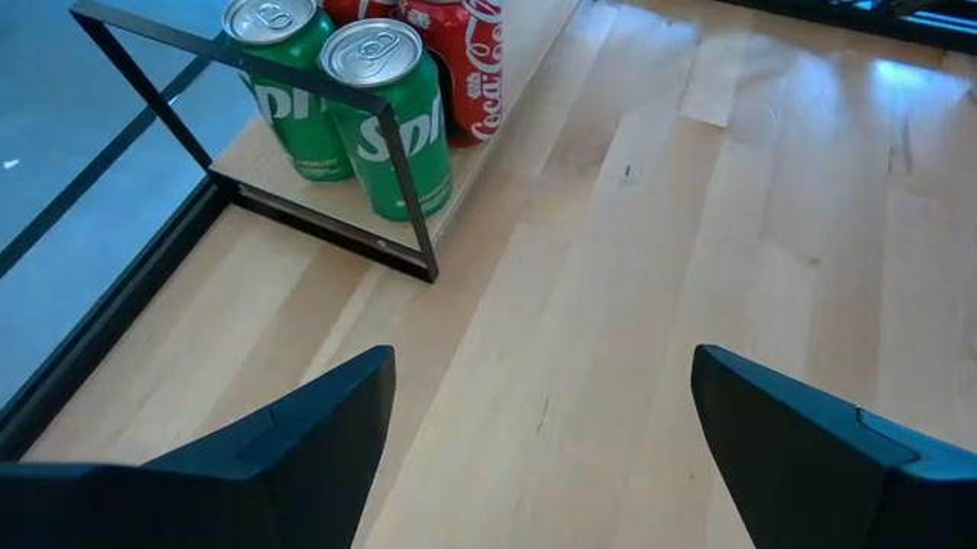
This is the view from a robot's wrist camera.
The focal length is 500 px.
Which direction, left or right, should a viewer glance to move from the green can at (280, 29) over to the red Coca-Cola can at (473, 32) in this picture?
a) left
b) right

b

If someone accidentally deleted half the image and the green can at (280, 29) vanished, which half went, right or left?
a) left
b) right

a

